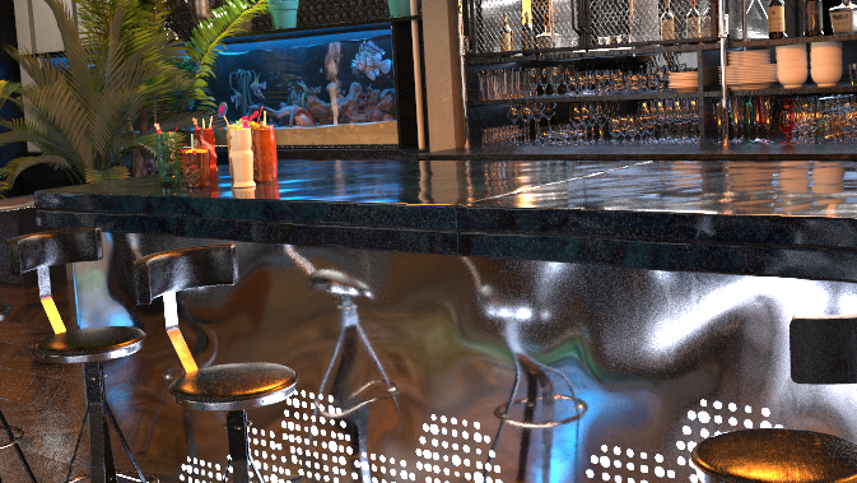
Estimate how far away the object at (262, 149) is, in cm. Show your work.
Opposite edges: (261, 106), (267, 183)
Actual span ≈ 28.1 cm
Span in pixels = sqrt((267 - 261)^2 + (183 - 106)^2) = 77 px
Focal length ≈ 1130 px
Depth = focal length * actual span / span in pixels = 1130 * 28.1 / 77 = 412.4 cm
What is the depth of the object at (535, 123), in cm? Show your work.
Opposite edges: (538, 102), (535, 140)
Actual span ≈ 22.0 cm
Span in pixels = sqrt((538 - 535)^2 + (140 - 102)^2) = 38 px
Depth = focal length * actual span / span in pixels = 1130 * 22.0 / 38 = 654.2 cm
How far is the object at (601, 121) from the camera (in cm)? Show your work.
Opposite edges: (596, 101), (607, 139)
Actual span ≈ 22.2 cm
Span in pixels = sqrt((607 - 596)^2 + (139 - 101)^2) = 40 px
Depth = focal length * actual span / span in pixels = 1130 * 22.2 / 40 = 627.1 cm
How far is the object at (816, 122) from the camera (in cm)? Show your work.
Opposite edges: (814, 96), (814, 142)
Actual span ≈ 22.5 cm
Span in pixels = 142 - 96 = 46 px
Depth = focal length * actual span / span in pixels = 1130 * 22.5 / 46 = 552.7 cm
